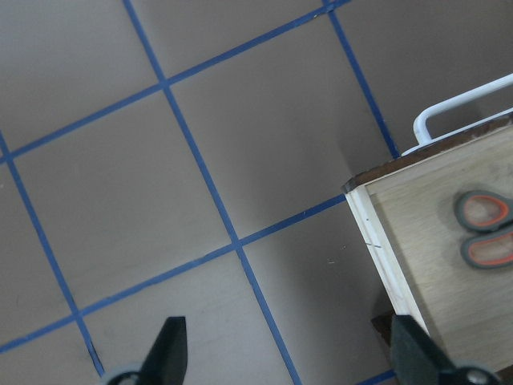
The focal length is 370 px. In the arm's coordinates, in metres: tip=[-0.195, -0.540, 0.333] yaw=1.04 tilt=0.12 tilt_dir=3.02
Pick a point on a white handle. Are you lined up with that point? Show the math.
White handle: pixel (422, 136)
Spot straight below the gripper: (280, 238)
Error right in the image: about 0.131 m
Error up in the image: about 0.112 m
Image right, in the arm's axes = (cos(yaw), sin(yaw)) = (cos(1.04), sin(1.04)) = (0.506, 0.862)
Image up, in the arm's axes = (-sin(yaw), cos(yaw)) = (-0.862, 0.506)
Move = error right * image right + error up * image up = 0.131 * (0.506, 0.862) + 0.112 * (-0.862, 0.506) = (-0.030, 0.170) m
Target = tip + move = (-0.195, -0.540) + (-0.030, 0.170) = (-0.225, -0.370) m
Length of the move = sqrt((-0.030)^2 + 0.170^2) = 0.173 m
Lined up (within 0.02 m)? 0.173 >= 0.02, so no
